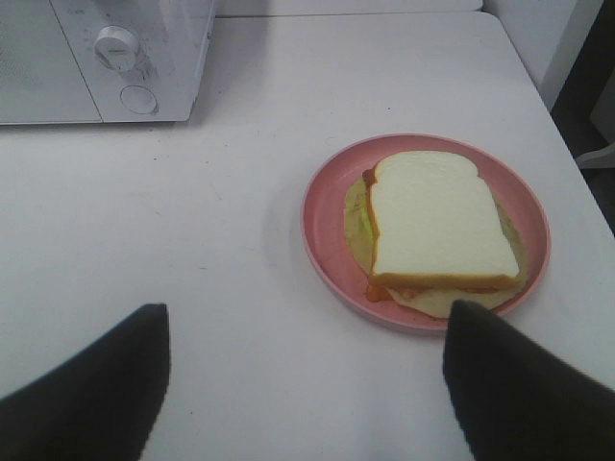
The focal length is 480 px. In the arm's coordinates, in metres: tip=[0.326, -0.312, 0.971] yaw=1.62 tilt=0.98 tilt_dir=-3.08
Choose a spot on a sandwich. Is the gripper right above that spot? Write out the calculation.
Sandwich: pixel (438, 229)
Spot straight below the gripper: below the picture
Error right in the picture ~ 0.104 m
Error up in the picture ~ 0.156 m
Picture right, in the arm's axes = (cos(yaw), sin(yaw)) = (cos(1.62), sin(1.62)) = (-0.049, 0.999)
Picture up, in the arm's axes = (-sin(yaw), cos(yaw)) = (-0.999, -0.049)
Move = error right * picture right + error up * picture up = 0.104 * (-0.049, 0.999) + 0.156 * (-0.999, -0.049) = (-0.161, 0.096) m
Target = tip + move = (0.326, -0.312) + (-0.161, 0.096) = (0.165, -0.216) m
Length of the move = sqrt((-0.161)**2 + 0.096**2) = 0.187 m
Lined up (within 0.02 m)? 0.187 >= 0.02, so no
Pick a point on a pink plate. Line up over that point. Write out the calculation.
Pink plate: pixel (332, 206)
Spot straight below the gripper: below the picture
Error right in the picture ~ 0.026 m
Error up in the picture ~ 0.210 m
Picture right, in the arm's axes = (cos(yaw), sin(yaw)) = (cos(1.62), sin(1.62)) = (-0.049, 0.999)
Picture up, in the arm's axes = (-sin(yaw), cos(yaw)) = (-0.999, -0.049)
Move = error right * picture right + error up * picture up = 0.026 * (-0.049, 0.999) + 0.210 * (-0.999, -0.049) = (-0.211, 0.016) m
Target = tip + move = (0.326, -0.312) + (-0.211, 0.016) = (0.115, -0.296) m
Length of the move = sqrt((-0.211)**2 + 0.016**2) = 0.212 m
Lined up already (within 0.02 m)? 0.212 >= 0.02, so no
